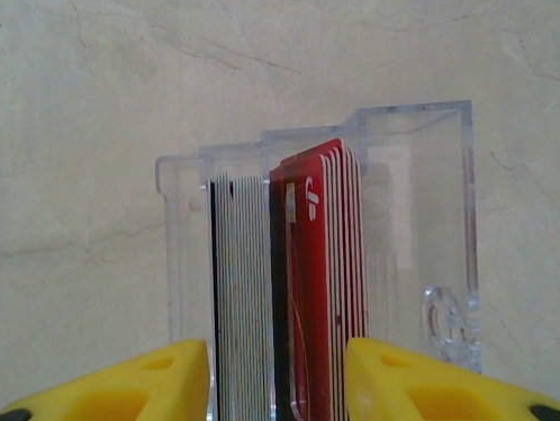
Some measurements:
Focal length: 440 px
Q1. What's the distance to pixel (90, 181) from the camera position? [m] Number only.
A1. 0.206

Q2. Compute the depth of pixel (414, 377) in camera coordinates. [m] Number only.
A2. 0.073

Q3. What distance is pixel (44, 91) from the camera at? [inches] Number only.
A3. 8.2

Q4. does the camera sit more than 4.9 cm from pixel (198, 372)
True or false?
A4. True

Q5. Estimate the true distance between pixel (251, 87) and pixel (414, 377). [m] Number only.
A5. 0.151

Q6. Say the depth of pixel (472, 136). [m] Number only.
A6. 0.184

